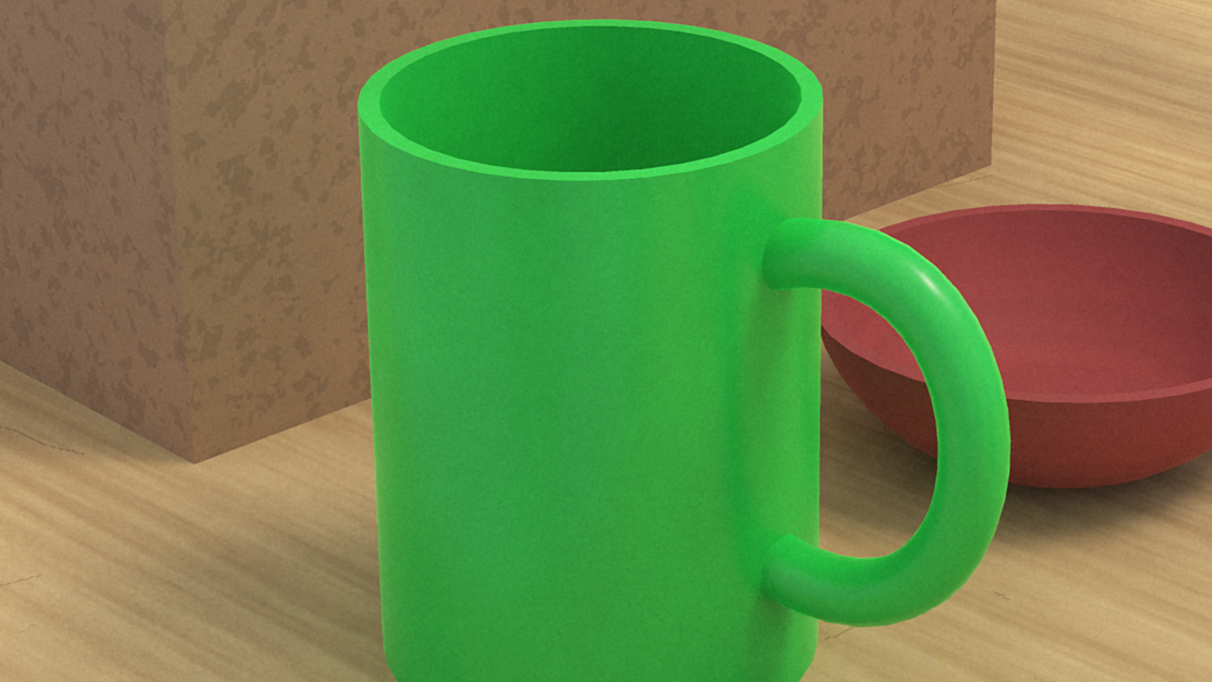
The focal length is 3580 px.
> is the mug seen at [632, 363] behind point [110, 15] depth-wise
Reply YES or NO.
NO
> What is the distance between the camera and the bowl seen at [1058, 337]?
~0.633 meters
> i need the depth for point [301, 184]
~0.606 meters
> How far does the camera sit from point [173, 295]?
~0.597 meters
